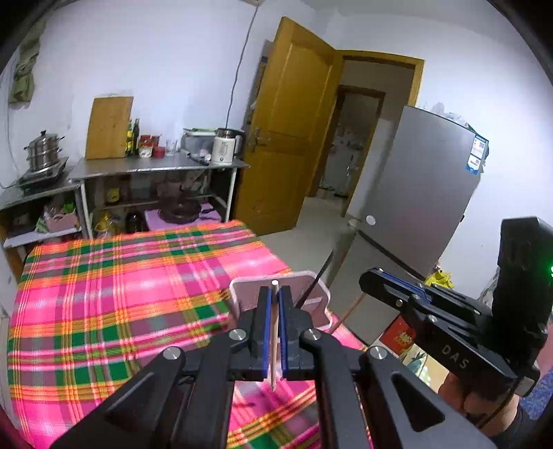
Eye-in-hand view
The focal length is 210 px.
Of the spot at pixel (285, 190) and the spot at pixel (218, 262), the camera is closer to the spot at pixel (218, 262).
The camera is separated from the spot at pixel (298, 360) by 0.07 m.
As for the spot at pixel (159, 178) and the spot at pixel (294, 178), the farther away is the spot at pixel (294, 178).
